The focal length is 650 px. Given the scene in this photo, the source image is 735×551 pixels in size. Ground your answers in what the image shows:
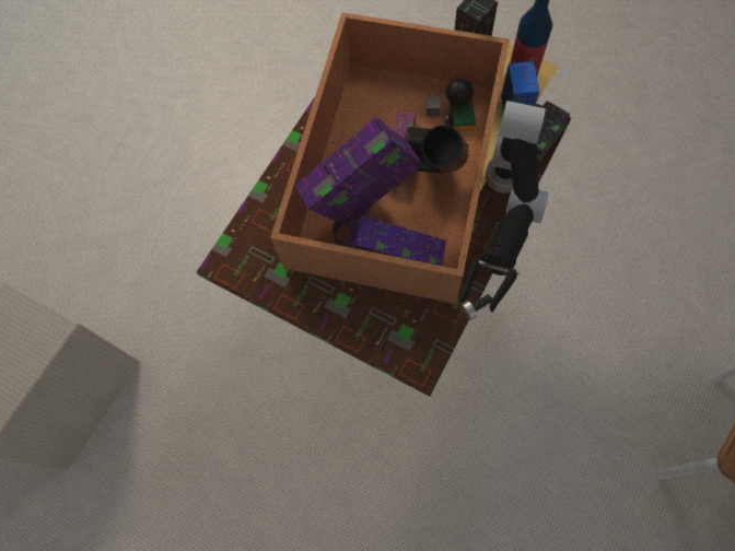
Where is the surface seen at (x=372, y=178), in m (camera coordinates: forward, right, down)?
(1.336, 0.010, -0.199)

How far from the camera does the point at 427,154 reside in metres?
1.411

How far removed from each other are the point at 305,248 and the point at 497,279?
114.9 cm

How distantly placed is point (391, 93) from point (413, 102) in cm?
6.4

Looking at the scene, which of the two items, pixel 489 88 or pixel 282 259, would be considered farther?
pixel 489 88

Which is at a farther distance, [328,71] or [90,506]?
[90,506]

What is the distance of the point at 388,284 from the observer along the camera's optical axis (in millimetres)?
1437

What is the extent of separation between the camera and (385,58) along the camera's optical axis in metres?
1.641

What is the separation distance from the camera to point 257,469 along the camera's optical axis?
2136 mm

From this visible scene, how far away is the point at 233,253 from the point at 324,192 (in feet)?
1.103

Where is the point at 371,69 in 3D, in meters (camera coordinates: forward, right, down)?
(1.686, 0.010, -0.534)

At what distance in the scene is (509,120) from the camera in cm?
122.8

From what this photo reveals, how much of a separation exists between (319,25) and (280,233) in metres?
1.725

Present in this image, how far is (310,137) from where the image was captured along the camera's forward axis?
143.8cm

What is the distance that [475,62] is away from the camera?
157.7 cm

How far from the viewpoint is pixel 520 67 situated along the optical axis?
1519mm

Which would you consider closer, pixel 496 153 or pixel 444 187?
pixel 496 153
